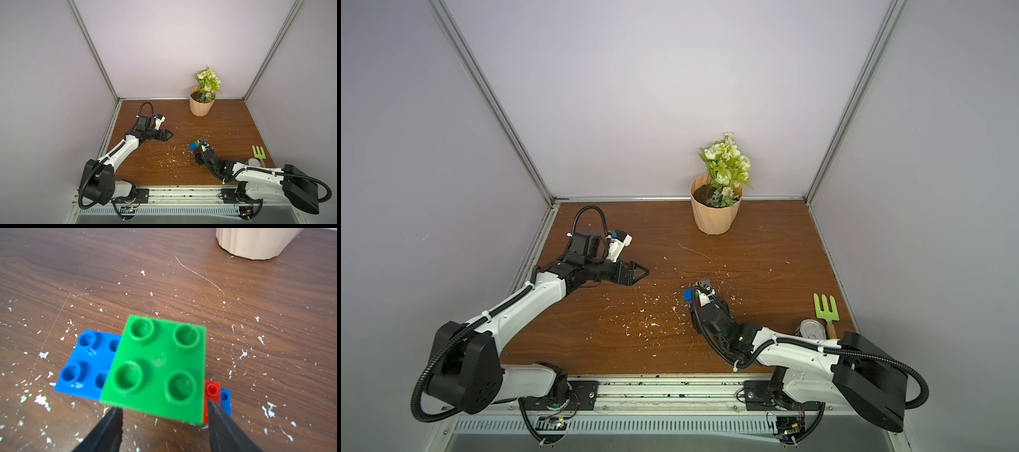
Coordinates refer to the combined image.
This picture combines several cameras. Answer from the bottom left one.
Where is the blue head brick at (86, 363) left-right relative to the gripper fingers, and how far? The side offset from the fingertips to the blue head brick at (86, 363) works out to 3.8 centimeters left.
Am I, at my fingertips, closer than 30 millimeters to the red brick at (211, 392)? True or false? false
